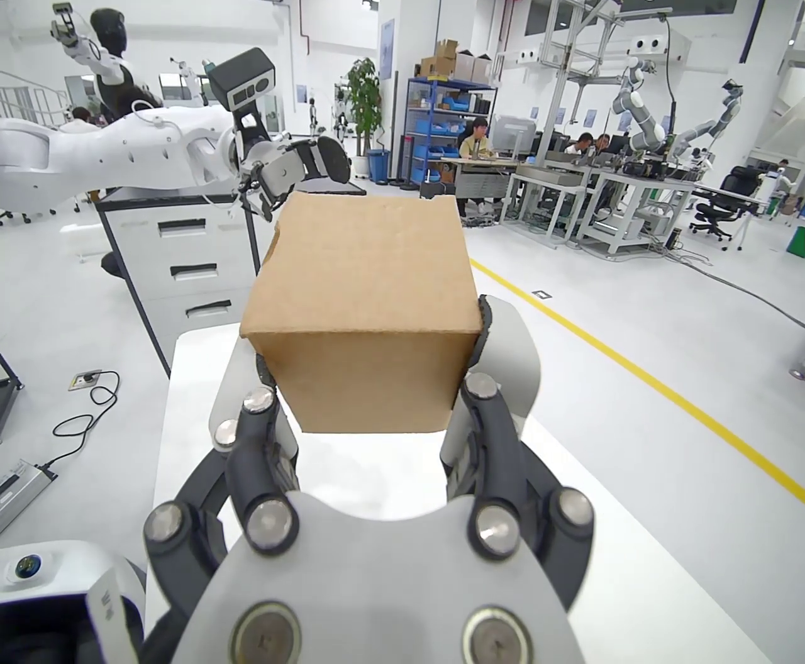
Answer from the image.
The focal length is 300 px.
1. Please tell me how long the carton is. Use mm. Roughly is fine. Digits only.
112
2. Before I do anything, I need to know how wide the carton is. Use mm. Roughly is fine. Digits only.
77
